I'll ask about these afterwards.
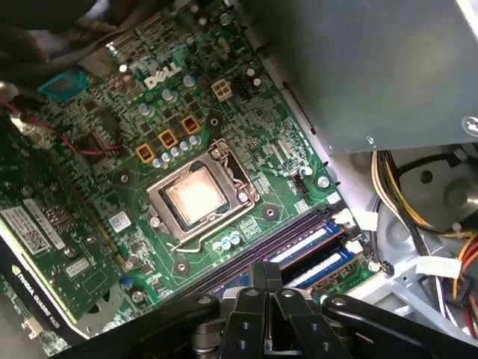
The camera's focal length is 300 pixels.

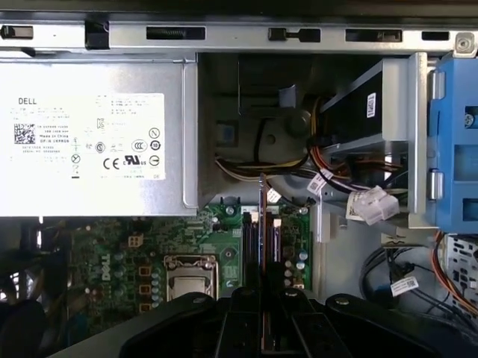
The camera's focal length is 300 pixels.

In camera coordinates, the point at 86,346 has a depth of 8 centimetres.
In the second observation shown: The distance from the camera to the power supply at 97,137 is 15 centimetres.
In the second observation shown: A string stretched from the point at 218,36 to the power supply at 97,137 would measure 8 centimetres.
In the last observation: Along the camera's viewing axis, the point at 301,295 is 12 centimetres out.
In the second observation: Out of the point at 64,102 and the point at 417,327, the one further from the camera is the point at 64,102.
